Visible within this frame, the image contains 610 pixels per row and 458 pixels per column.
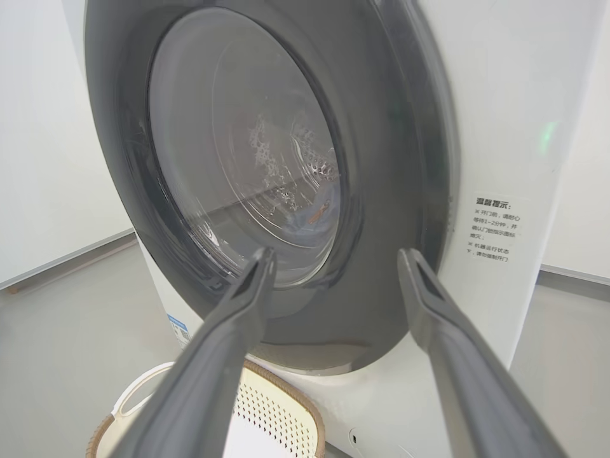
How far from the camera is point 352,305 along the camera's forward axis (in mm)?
256

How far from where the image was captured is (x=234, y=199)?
0.41 metres

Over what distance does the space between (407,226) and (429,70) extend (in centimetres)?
9.2

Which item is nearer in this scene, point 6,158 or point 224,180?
point 224,180

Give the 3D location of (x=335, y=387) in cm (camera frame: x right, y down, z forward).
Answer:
(3.6, 18.6, 36.7)

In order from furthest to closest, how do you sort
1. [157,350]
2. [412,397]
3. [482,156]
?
1. [157,350]
2. [412,397]
3. [482,156]

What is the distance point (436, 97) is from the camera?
174 millimetres

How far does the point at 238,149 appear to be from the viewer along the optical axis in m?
0.37

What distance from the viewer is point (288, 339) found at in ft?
1.06

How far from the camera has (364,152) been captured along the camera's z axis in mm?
201

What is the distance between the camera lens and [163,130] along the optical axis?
14.89 inches

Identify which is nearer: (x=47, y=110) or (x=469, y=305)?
(x=469, y=305)

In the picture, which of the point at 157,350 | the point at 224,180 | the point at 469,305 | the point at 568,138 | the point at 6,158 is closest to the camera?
the point at 568,138

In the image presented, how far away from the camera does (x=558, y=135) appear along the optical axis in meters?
0.15

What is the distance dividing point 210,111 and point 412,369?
0.33 metres

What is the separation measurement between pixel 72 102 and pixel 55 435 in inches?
33.77

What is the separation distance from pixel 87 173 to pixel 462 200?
1.14m

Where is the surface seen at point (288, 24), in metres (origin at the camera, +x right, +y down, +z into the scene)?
(-0.011, -0.129, 0.197)

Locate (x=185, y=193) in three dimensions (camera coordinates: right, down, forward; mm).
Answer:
(-152, -46, 410)

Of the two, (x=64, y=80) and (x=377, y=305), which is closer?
(x=377, y=305)

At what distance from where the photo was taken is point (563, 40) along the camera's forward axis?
0.13m

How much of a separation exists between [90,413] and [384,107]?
2.280ft

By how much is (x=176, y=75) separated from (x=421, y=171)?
270 mm
